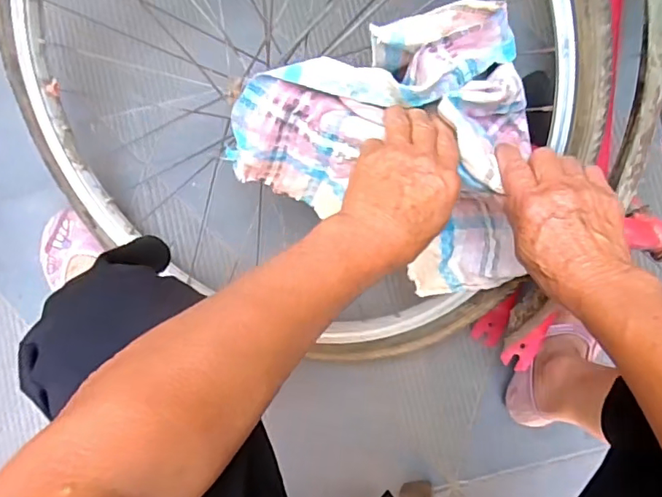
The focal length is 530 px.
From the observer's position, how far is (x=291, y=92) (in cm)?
46.0

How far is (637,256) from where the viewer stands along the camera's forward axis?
0.495m

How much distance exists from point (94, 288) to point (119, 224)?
36.3 centimetres

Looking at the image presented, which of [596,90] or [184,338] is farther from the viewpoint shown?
[596,90]

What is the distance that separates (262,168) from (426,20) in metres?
0.205

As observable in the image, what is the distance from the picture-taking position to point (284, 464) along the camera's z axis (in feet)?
2.126

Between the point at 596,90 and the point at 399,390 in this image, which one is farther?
the point at 399,390

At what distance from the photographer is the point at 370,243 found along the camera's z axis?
0.333 metres

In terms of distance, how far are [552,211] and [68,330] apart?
1.042 ft

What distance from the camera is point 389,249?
1.121ft

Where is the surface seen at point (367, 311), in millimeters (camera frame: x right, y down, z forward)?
(45, 73, 615)

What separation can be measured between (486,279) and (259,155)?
24.3 centimetres

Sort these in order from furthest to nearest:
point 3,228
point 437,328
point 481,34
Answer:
1. point 3,228
2. point 437,328
3. point 481,34

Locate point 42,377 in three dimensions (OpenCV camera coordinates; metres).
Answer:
(-0.161, 0.073, 0.319)

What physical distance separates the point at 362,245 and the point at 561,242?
0.140 m

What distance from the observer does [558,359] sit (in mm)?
565

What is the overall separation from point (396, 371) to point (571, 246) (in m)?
0.371

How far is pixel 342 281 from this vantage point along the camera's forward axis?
0.321m

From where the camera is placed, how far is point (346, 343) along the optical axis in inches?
23.98

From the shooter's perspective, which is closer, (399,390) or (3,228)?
(399,390)

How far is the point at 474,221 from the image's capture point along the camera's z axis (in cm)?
49.8

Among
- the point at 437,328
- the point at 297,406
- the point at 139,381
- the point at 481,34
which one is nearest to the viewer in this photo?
the point at 139,381

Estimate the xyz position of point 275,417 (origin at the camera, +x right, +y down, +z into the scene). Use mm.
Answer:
(-64, 201, 644)
